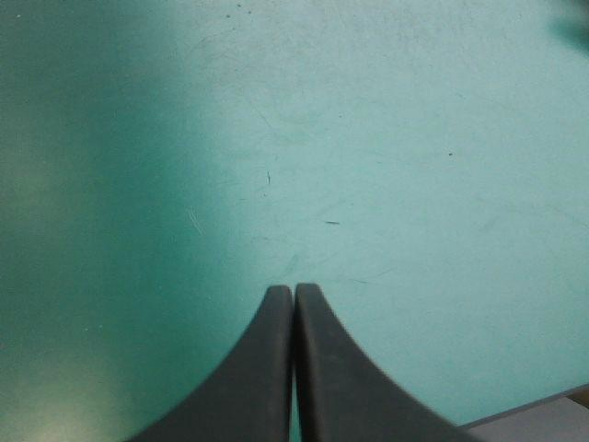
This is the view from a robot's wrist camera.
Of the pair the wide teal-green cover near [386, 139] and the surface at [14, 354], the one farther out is the wide teal-green cover near [386, 139].
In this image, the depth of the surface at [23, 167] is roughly 286 mm.
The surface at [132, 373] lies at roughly 247 mm from the camera.
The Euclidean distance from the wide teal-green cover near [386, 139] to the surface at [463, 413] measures 168 mm.
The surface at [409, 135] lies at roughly 305 mm from the camera.
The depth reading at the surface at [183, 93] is 309 mm.
